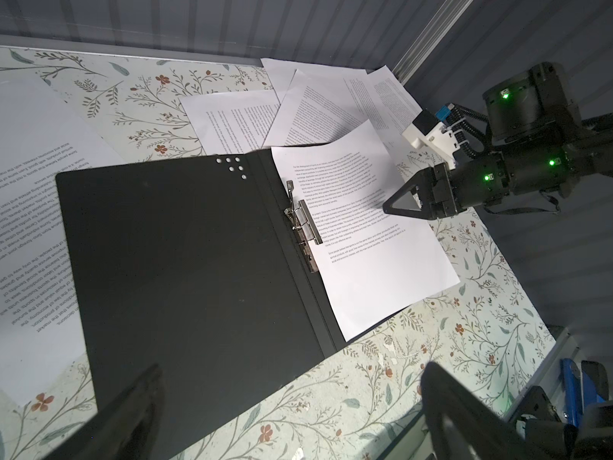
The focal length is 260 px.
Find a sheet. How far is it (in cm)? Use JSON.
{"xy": [5, 135], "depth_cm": 29.3}
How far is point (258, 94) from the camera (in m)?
0.478
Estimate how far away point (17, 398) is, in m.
0.221
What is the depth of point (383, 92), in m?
0.658
